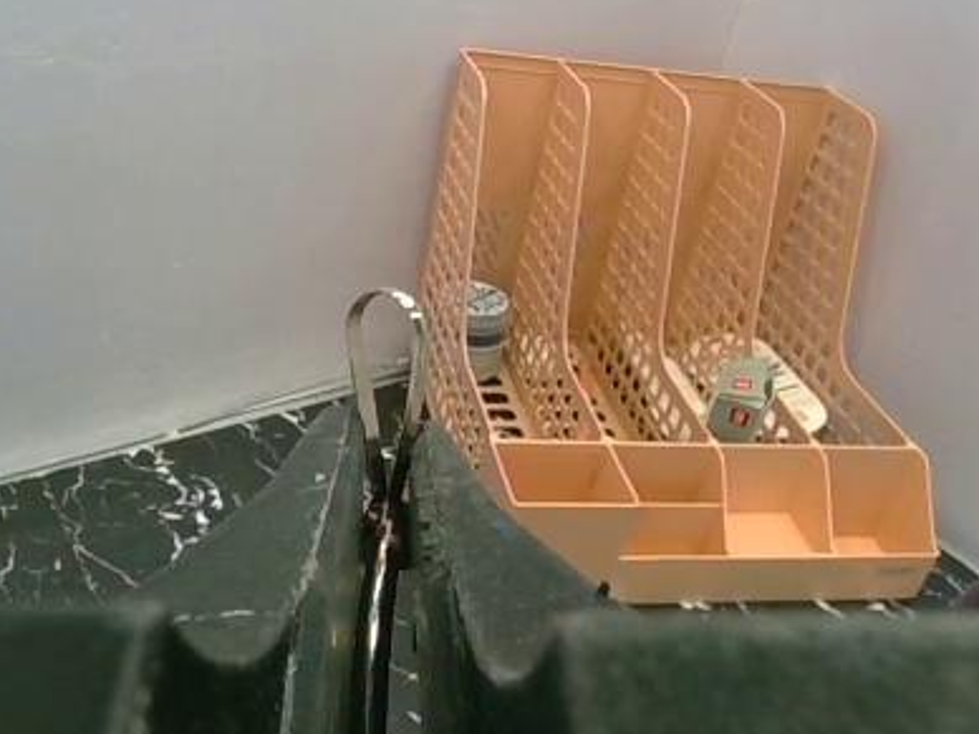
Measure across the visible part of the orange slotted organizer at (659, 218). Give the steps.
Actual size ≈ 34.2 cm
Edge pixels: (433, 328), (844, 322)
Size in pixels = √((844 − 433)² + (328 − 322)²) = 411 px
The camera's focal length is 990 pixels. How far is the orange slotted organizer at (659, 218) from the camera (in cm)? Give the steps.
Distance from the camera = focal length × actual size ÷ size in pixels = 990 × 34.2 ÷ 411 = 82.4 cm
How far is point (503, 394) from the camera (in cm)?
85.1
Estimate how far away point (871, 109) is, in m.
0.800
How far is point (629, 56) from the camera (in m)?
0.867
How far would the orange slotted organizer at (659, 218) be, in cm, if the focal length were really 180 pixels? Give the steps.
Distance from the camera = focal length × actual size ÷ size in pixels = 180 × 34.2 ÷ 411 = 15.0 cm
